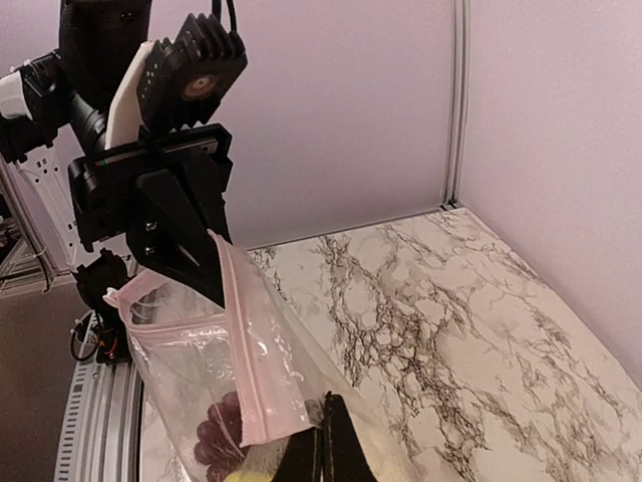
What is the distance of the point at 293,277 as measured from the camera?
63.1 centimetres

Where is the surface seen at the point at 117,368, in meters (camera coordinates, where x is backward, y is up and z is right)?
(-0.474, -0.210, -0.315)

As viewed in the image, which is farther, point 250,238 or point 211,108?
point 250,238

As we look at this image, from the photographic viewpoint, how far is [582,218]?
45.4cm

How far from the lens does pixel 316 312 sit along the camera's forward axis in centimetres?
55.3

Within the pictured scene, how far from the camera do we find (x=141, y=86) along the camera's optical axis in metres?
0.128

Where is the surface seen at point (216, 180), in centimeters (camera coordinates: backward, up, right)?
(-17.8, 3.1, -5.1)

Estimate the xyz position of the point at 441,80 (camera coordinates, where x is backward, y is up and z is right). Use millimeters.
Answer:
(-692, 356, 293)

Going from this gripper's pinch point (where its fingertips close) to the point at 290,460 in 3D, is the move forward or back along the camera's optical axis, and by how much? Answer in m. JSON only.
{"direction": "back", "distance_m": 0.031}

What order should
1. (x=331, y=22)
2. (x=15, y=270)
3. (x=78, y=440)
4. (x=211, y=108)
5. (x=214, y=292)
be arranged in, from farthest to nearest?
1. (x=15, y=270)
2. (x=331, y=22)
3. (x=78, y=440)
4. (x=214, y=292)
5. (x=211, y=108)

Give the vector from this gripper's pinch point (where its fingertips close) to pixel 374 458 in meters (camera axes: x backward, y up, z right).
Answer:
(-0.246, -0.201, 0.070)

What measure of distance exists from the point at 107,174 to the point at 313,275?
0.503 meters

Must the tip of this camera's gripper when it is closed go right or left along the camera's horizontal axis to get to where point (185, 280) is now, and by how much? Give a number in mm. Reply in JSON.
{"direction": "left", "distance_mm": 71}

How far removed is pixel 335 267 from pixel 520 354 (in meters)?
0.361

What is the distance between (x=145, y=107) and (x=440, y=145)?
0.767 metres

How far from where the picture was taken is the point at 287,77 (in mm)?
614

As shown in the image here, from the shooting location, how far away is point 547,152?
1.662ft

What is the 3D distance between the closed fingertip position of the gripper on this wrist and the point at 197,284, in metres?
0.107

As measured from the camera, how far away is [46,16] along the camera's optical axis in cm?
41.9

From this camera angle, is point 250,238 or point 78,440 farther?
point 250,238

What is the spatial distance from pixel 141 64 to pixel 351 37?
0.592m

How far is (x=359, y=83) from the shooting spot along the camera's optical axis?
655 millimetres

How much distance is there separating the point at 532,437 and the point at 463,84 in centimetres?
70.5

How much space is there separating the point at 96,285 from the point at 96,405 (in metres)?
0.186

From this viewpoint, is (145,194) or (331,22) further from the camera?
(331,22)

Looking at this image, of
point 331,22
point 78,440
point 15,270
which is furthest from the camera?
point 15,270

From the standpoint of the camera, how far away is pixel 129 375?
1.517 ft
